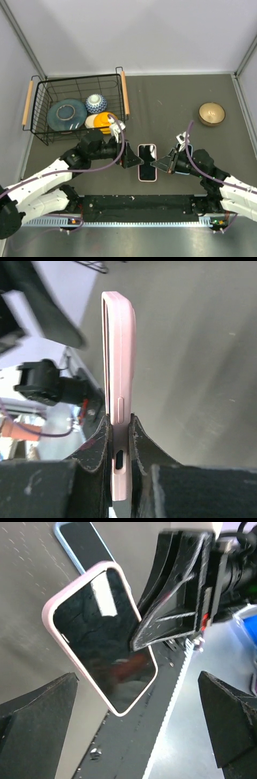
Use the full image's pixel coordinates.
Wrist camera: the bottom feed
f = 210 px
- Can you measure the blue-rimmed slab at pixel (81,542) to the point at (249,677)? Tell me briefly.
- 687 millimeters or so.
- Which one's further back, the blue-rimmed slab at pixel (81,542) or the phone at pixel (101,637)? Tell me briefly.
- Probably the blue-rimmed slab.
- Are the camera and the point at (150,696) separated by more than 200 millimeters? True or false?
- True
- The phone at pixel (101,637) to the point at (191,771), how far? Tell me briefly.
- About 392 millimeters.
- How far off is the point at (249,677) from whoever took this picture? Tell me briefly.
- About 725 millimeters.
